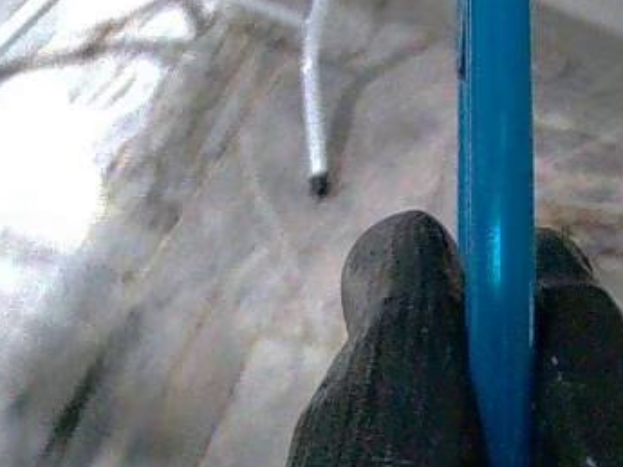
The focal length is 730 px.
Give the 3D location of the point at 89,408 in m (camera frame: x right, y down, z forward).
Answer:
(-0.240, 0.192, 0.844)

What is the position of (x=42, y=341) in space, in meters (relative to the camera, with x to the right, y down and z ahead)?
(-0.299, 0.123, 0.876)

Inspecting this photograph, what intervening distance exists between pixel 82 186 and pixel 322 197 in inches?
12.44

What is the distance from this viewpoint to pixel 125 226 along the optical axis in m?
0.980

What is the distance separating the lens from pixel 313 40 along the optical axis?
105.7 cm

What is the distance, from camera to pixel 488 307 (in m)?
0.064

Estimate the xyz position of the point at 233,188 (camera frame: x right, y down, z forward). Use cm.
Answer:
(-10.5, -6.2, 104.5)

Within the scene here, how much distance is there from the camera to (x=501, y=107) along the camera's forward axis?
7.2 cm

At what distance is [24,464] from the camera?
80.0 centimetres

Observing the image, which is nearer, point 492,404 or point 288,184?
point 492,404

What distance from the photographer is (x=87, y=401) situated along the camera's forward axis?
84.9 centimetres

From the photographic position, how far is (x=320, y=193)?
1058mm

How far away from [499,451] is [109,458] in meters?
0.823

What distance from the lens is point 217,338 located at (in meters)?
0.918

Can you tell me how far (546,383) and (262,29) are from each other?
1228 mm

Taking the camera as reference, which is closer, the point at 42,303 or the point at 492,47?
the point at 492,47

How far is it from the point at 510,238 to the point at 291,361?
86.6cm

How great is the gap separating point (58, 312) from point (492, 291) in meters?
0.893

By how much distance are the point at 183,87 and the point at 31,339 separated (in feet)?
1.447

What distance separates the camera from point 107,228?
0.974 meters

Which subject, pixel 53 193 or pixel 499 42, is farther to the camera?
pixel 53 193
